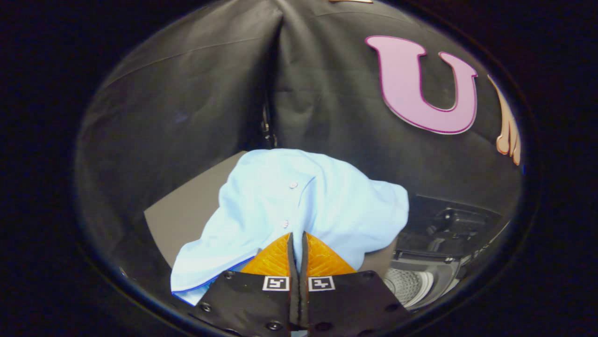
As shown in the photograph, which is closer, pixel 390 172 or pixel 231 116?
pixel 231 116

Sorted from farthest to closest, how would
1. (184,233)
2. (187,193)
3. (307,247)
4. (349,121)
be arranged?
(349,121) > (187,193) > (184,233) > (307,247)

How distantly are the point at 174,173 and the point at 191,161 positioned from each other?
0.174 feet

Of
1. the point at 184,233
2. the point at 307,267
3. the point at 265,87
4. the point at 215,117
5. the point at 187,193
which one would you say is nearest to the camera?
the point at 307,267

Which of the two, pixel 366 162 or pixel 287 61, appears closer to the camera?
pixel 287 61

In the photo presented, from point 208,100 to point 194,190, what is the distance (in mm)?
211

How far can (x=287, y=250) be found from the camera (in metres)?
0.101

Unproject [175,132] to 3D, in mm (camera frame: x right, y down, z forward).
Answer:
(-258, -98, 220)

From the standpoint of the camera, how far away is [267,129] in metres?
0.458

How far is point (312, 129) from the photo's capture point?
1.522ft

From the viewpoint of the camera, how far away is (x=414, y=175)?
377 millimetres

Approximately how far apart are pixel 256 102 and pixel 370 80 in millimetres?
303

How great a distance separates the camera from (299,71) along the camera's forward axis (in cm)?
34.0

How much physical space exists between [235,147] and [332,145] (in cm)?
30.2

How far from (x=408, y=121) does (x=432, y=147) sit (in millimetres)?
107

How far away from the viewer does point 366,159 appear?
0.454 meters

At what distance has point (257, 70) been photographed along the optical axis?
0.282 metres

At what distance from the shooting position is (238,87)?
272 mm

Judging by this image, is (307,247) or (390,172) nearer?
(307,247)

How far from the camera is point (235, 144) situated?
34.8cm

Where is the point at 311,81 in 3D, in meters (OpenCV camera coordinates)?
(0.026, -0.298, 0.352)

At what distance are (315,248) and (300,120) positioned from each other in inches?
16.90

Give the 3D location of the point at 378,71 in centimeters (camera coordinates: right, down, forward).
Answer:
(18.9, -29.4, 26.2)
